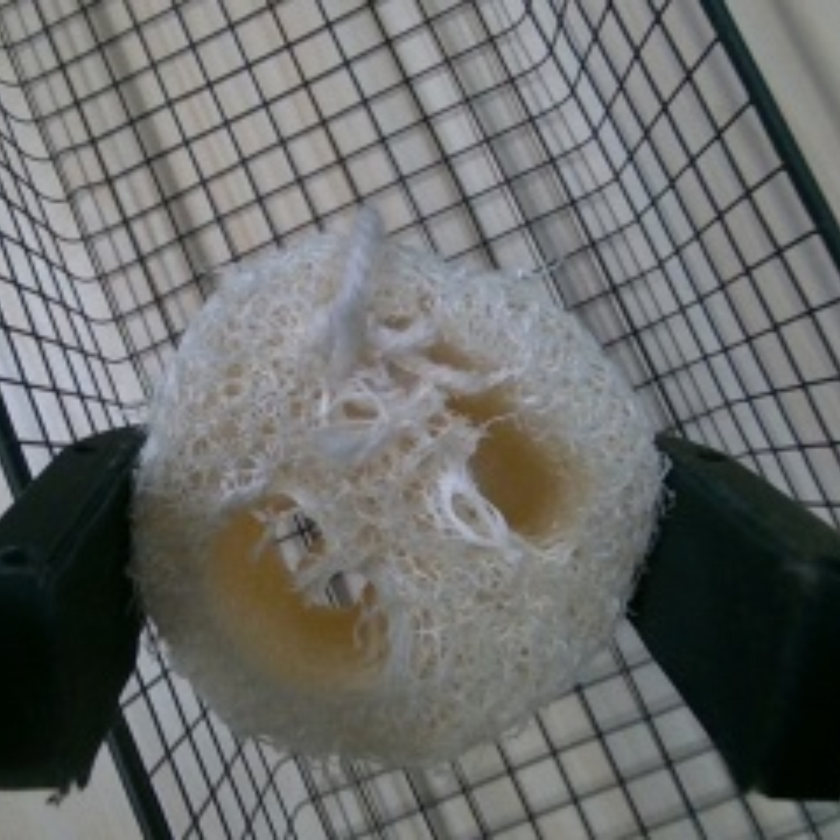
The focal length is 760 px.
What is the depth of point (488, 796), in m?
0.200
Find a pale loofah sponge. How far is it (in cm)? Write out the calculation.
Pixel: (400, 474)
Edge pixels: (288, 746), (481, 273)
Size in pixels = √((481 - 288)² + (746 - 273)²) = 511 px
True size ≈ 5.0 cm
Depth = focal length × true size / size in pixels = 760 × 5.0 / 511 = 7.4 cm
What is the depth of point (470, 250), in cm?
20.7
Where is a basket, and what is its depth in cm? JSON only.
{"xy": [127, 141], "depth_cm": 22.2}
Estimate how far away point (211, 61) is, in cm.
22.0
